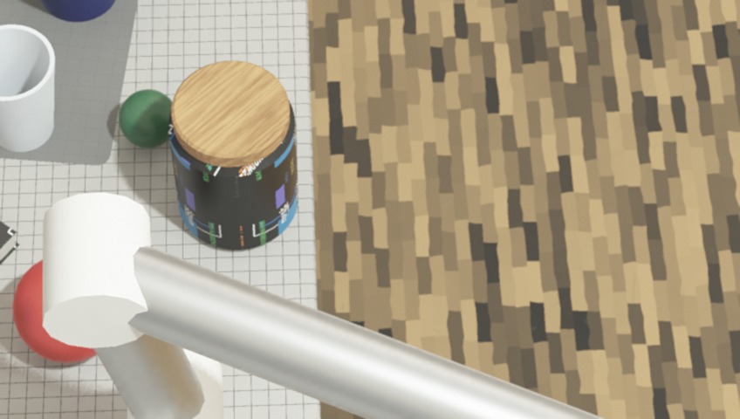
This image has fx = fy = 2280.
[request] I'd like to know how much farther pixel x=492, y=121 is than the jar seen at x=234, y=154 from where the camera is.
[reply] 1.15 m.
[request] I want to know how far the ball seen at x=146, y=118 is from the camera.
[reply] 1.62 m.
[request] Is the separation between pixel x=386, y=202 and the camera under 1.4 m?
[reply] Nope.
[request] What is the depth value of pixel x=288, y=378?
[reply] 1.26 m.
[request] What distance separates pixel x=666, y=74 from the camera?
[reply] 2.70 m.
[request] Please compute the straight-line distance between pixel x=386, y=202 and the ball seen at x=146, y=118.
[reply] 1.00 m.
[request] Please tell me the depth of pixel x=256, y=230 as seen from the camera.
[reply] 1.59 m.
